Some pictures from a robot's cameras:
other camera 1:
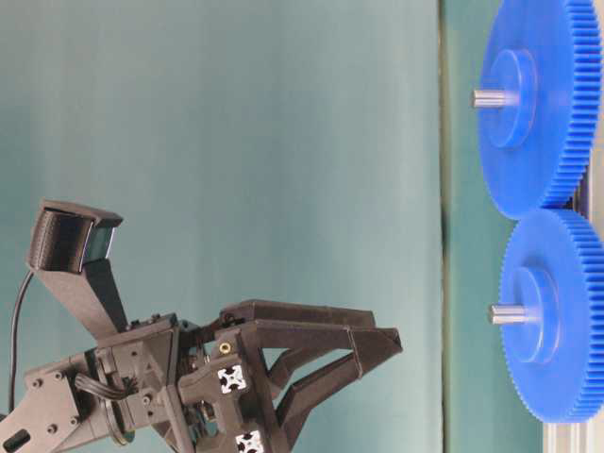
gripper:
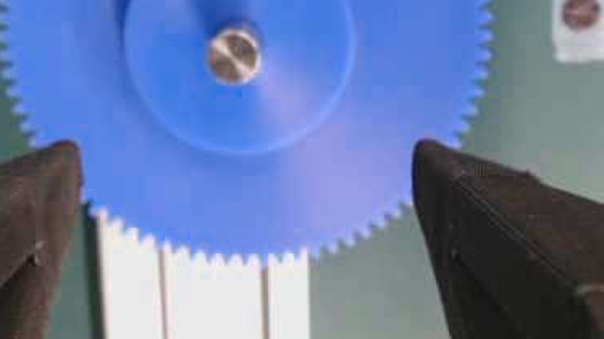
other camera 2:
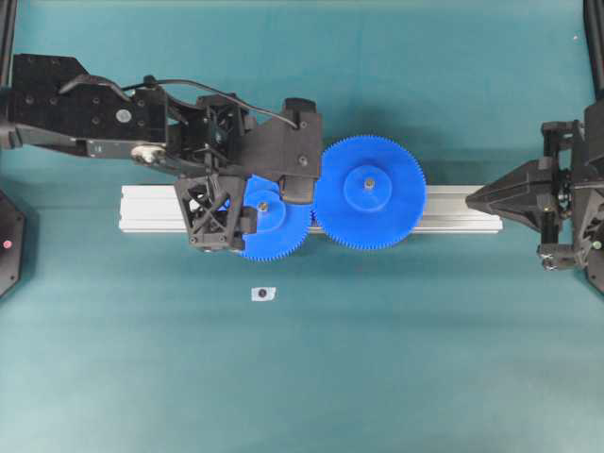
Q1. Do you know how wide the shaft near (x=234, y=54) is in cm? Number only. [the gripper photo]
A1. 1.2

